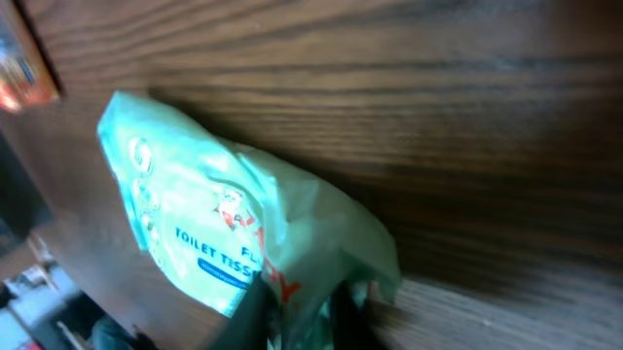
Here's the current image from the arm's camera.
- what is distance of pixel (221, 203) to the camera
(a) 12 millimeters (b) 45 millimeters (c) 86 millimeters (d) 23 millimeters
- (c) 86 millimeters
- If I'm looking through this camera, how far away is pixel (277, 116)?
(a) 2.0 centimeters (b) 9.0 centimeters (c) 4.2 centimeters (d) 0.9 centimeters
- (b) 9.0 centimeters
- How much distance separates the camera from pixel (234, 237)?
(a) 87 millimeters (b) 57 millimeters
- (a) 87 millimeters
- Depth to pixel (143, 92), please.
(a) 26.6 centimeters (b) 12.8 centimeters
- (b) 12.8 centimeters
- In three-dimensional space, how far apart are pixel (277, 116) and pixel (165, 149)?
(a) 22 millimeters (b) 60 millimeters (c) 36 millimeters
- (c) 36 millimeters
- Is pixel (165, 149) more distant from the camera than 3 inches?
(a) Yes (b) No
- (a) Yes
